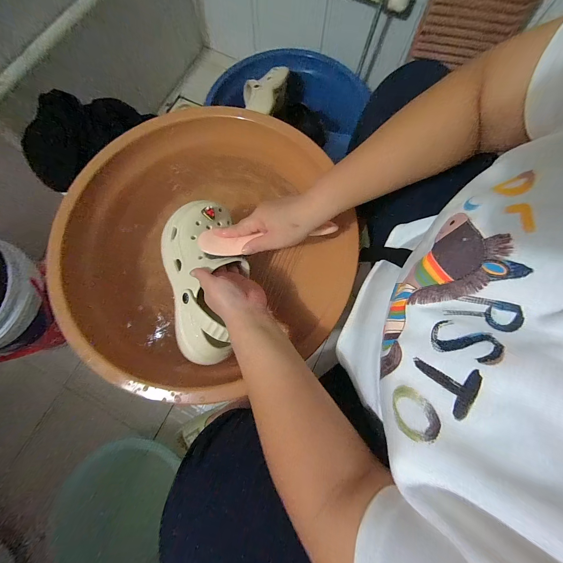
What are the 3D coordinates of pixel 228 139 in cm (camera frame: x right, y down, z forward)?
(-10.3, -27.6, 49.2)

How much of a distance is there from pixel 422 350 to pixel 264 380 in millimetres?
153

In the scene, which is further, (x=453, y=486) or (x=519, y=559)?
(x=453, y=486)

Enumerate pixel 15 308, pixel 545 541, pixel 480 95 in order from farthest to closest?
pixel 15 308, pixel 480 95, pixel 545 541

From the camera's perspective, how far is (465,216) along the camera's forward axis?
0.194 m

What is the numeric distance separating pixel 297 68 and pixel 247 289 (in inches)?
33.30

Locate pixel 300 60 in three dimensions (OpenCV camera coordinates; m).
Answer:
(0.060, -0.710, 0.812)

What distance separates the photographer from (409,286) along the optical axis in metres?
0.212

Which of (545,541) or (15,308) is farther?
(15,308)

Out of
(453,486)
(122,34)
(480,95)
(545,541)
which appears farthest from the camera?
(122,34)

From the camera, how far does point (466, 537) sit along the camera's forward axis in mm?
121

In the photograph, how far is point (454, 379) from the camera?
158mm

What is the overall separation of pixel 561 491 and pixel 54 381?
1.050 metres

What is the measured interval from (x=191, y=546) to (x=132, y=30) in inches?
56.26

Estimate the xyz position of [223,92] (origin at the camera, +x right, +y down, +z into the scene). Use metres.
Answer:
(-0.191, -0.619, 0.829)

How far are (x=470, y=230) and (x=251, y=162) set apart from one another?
1.447 ft

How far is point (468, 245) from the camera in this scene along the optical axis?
7.21 inches

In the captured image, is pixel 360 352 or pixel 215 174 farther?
pixel 215 174

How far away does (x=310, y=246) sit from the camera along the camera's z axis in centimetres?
42.6

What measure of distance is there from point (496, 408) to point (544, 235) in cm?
10.5

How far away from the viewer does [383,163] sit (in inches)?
11.10

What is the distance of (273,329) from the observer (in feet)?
1.016

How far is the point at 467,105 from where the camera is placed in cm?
24.4
